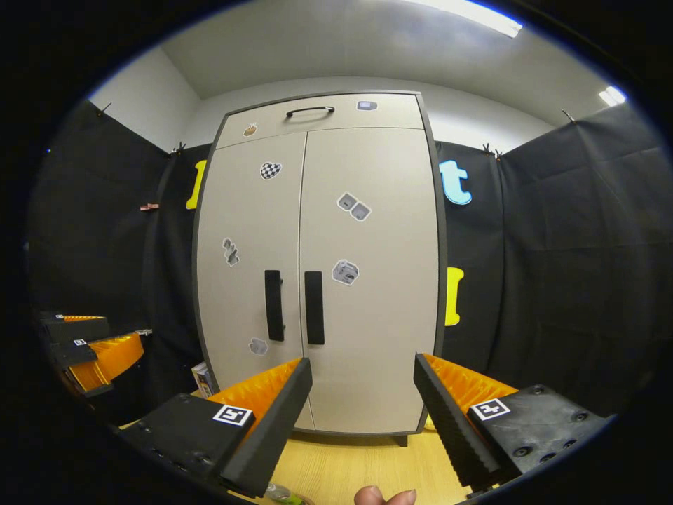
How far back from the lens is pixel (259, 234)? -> Close to 414 mm.
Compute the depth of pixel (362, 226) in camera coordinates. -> Close to 392 mm.
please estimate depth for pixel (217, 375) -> Depth: 407 mm.
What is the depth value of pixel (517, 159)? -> That's 844 mm.
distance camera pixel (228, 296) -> Somewhere near 412 mm.
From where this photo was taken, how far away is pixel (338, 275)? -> Its depth is about 389 mm.
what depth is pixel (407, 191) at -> About 387 mm.
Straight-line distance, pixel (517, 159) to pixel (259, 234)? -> Around 1335 mm, point to point.
